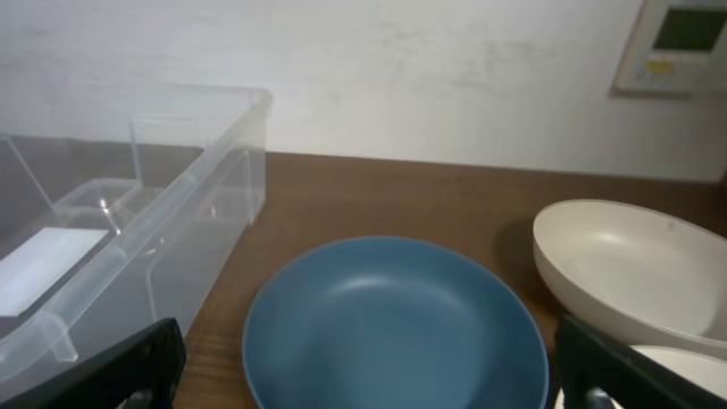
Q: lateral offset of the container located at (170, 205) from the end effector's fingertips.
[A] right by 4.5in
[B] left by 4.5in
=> [B]
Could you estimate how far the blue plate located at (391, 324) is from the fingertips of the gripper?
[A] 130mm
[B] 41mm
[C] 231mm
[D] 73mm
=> [C]
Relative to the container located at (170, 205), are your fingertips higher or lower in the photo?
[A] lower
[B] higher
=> [A]
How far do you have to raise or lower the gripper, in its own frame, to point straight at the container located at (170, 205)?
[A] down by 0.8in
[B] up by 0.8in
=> [A]
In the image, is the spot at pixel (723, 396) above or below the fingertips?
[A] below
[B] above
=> [A]
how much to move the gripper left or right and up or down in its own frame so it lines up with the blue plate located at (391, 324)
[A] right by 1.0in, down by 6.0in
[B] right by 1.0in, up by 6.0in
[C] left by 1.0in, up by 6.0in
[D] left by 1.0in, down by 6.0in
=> [A]
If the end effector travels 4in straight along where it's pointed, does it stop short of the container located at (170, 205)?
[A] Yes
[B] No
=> [A]
